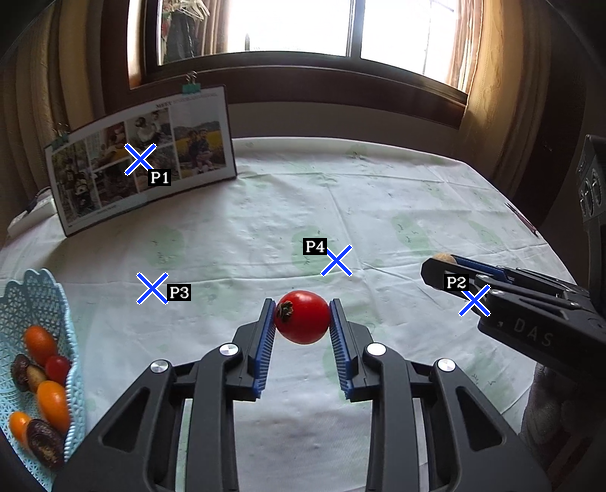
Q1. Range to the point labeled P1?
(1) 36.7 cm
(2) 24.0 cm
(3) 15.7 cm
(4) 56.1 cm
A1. 2

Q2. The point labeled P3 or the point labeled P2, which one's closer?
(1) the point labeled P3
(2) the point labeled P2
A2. 2

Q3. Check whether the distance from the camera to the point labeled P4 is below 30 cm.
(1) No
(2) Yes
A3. 2

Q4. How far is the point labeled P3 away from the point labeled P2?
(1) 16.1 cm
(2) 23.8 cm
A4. 2

